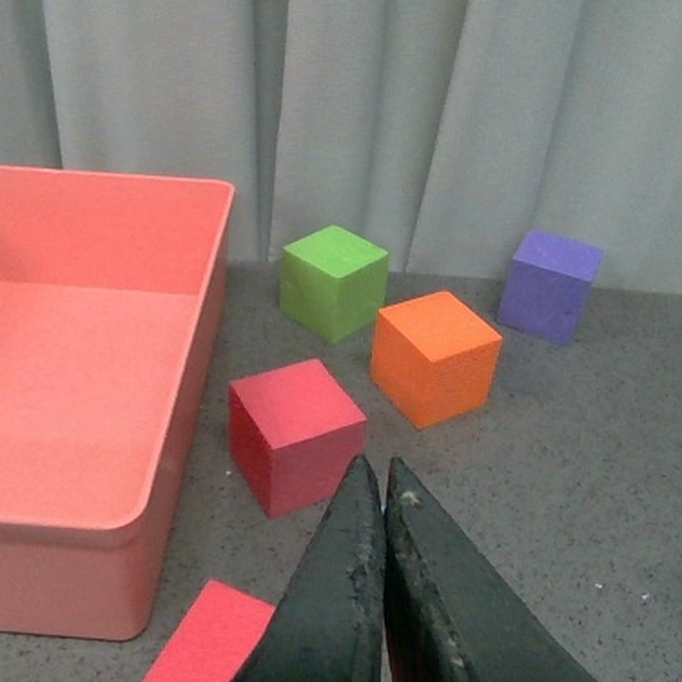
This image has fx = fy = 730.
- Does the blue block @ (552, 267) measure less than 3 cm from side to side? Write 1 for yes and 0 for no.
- 0
